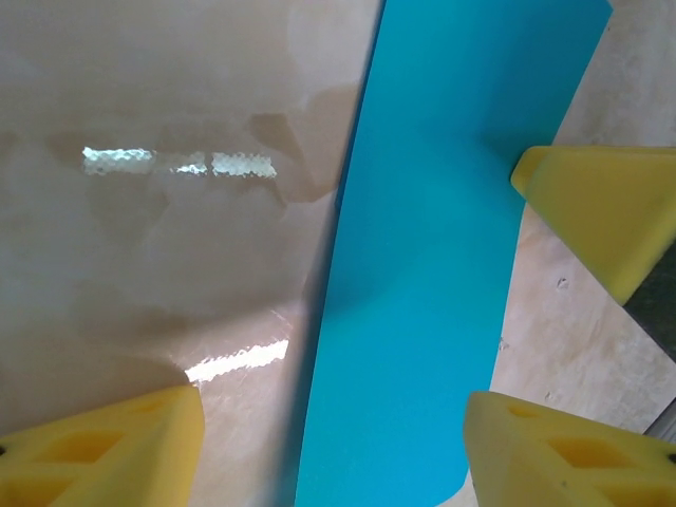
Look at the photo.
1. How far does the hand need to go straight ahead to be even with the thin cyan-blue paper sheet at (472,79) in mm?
Around 67 mm
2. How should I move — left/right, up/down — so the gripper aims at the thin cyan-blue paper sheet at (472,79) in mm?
Right: 42 mm, then up: 65 mm
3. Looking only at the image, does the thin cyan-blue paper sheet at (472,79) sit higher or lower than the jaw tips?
Higher
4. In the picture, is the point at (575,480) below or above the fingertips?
Below
